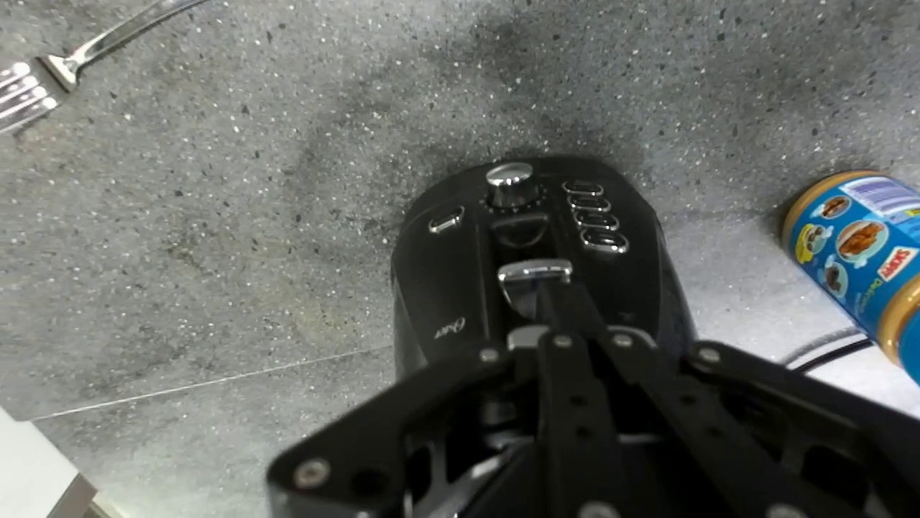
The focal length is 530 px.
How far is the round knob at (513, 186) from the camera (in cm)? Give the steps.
True size ≈ 2.3 cm
Opposite edges: (509, 162), (517, 208)
Apparent size = √((517 − 509)² + (208 − 162)²) = 47 px
Depth = focal length × true size / apparent size = 530 × 2.3 / 47 = 25.9 cm
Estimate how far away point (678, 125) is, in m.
0.312
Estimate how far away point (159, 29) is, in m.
0.275
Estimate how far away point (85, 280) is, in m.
0.355
